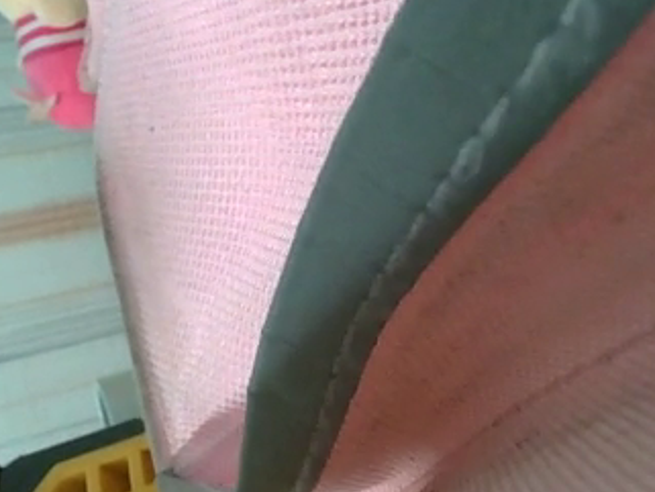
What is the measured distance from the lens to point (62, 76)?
54.4 centimetres

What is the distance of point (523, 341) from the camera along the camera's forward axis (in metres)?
0.083

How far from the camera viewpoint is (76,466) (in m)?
0.192

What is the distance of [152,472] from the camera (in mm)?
187

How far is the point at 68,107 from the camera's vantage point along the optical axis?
557 millimetres

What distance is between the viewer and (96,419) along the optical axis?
720mm

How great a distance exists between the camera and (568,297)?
7.9 cm

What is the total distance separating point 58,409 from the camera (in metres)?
0.711

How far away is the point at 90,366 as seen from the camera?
0.731 meters
